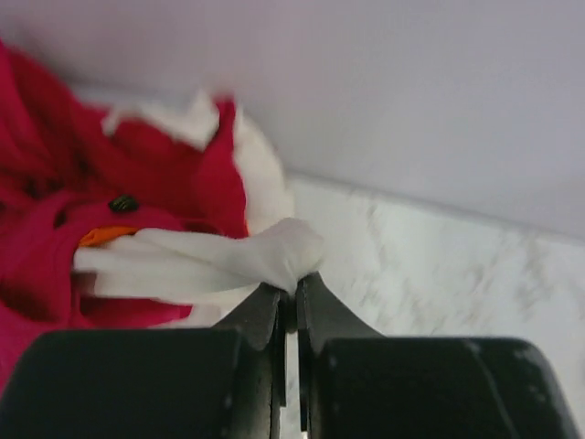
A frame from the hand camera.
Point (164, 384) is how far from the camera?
Depth: 3.2 cm.
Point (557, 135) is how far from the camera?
Depth: 32.1 cm.
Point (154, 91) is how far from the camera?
Depth: 35.4 cm.
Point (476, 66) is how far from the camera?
Depth: 26.6 cm.
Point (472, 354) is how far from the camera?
Depth: 3.3 cm.
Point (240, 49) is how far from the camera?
Depth: 28.7 cm.
